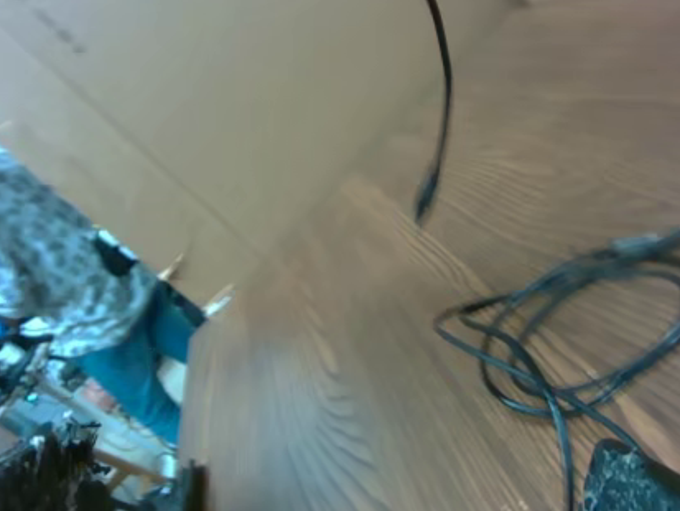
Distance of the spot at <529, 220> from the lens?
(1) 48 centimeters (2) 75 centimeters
(1)
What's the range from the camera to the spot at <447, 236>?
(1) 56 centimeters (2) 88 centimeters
(1)
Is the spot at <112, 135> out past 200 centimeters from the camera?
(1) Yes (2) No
(2)
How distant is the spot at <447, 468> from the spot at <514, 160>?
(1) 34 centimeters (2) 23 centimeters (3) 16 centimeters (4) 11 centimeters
(1)
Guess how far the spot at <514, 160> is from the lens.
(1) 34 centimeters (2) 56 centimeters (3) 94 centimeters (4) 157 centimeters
(2)
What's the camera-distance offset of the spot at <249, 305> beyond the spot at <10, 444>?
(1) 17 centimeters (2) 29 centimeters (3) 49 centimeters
(3)
